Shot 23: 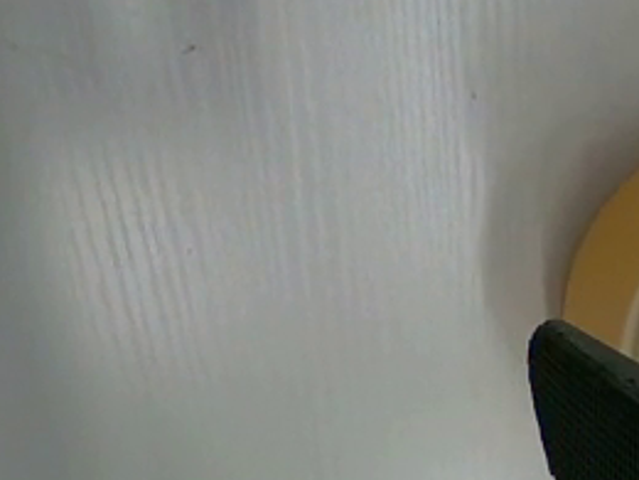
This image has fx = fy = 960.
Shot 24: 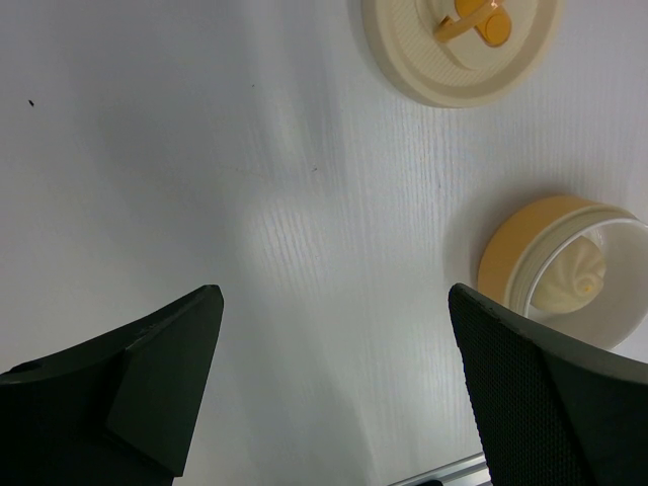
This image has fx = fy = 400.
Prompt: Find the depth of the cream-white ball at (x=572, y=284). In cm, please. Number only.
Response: 26.4

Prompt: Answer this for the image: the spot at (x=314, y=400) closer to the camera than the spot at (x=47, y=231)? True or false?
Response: false

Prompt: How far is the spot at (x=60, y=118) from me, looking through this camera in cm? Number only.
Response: 20.3

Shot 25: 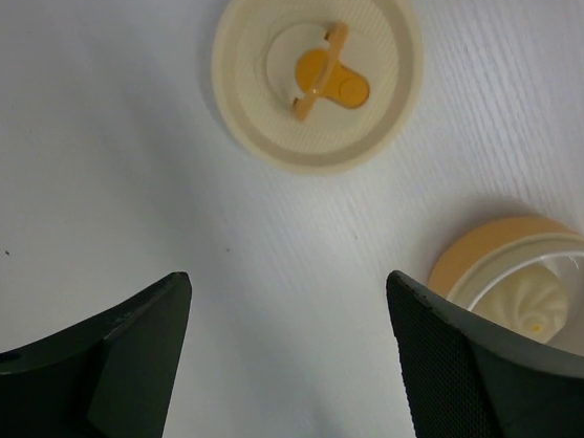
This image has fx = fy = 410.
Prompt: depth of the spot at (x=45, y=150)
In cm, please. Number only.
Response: 24.9

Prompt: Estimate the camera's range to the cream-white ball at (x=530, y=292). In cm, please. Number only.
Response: 24.1

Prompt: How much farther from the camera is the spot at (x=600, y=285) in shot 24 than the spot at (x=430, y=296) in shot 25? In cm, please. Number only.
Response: 15.8

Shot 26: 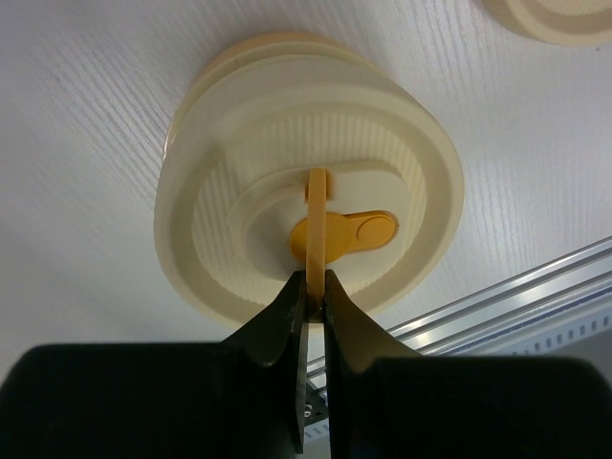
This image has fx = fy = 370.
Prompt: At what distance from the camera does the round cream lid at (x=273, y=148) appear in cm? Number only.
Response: 12.0

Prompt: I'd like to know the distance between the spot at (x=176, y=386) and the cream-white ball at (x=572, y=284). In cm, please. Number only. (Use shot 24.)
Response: 25.8

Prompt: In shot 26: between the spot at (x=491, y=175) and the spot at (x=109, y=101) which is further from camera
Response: spot at (x=491, y=175)

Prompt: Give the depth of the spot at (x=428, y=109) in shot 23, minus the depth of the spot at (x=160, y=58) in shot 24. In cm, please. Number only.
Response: 8.1

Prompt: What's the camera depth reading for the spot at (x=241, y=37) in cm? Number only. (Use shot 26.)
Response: 16.6

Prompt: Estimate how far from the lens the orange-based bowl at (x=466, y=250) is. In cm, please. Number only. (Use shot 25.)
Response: 25.3

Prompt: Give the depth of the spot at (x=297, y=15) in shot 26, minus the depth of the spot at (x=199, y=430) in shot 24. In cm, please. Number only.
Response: -12.6

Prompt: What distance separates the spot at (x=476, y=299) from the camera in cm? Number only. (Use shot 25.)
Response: 23.0

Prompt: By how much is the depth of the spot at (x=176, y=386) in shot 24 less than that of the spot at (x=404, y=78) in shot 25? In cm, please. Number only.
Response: 11.6

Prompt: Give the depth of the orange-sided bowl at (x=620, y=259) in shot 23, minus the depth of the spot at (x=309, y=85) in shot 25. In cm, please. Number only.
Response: 7.1

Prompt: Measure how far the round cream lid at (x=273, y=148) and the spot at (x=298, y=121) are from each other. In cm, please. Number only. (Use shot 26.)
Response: 1.2

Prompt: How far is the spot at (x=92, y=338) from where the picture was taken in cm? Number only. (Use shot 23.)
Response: 27.6

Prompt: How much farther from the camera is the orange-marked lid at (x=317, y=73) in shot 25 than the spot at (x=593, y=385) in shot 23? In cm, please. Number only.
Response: 9.2

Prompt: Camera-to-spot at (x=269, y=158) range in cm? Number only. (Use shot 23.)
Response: 27.5

